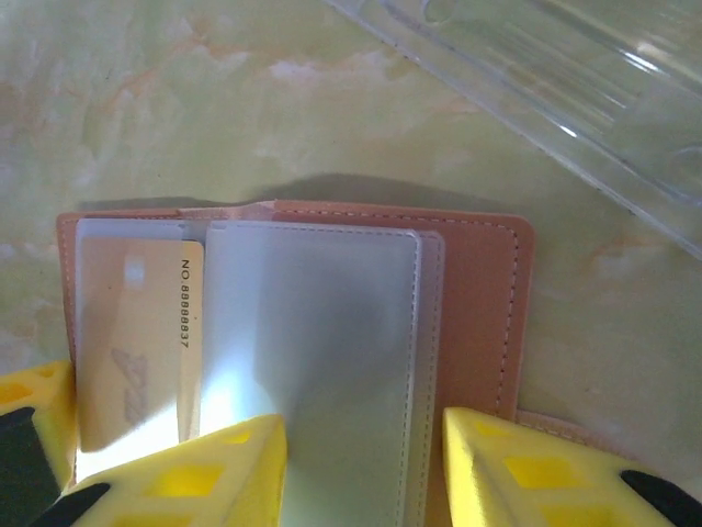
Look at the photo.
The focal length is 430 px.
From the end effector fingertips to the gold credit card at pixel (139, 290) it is 8.1 cm.
